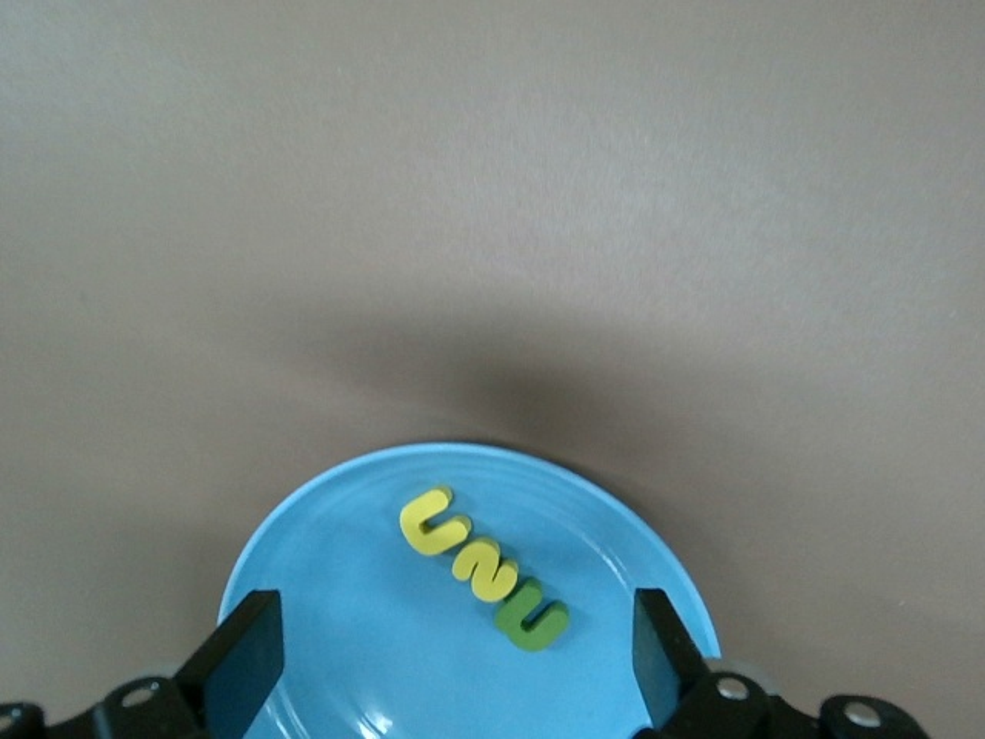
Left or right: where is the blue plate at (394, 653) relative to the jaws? Left.
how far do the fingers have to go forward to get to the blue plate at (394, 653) 79 millimetres.
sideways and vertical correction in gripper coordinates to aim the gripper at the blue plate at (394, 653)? 33 millimetres to the left, then 61 millimetres down.
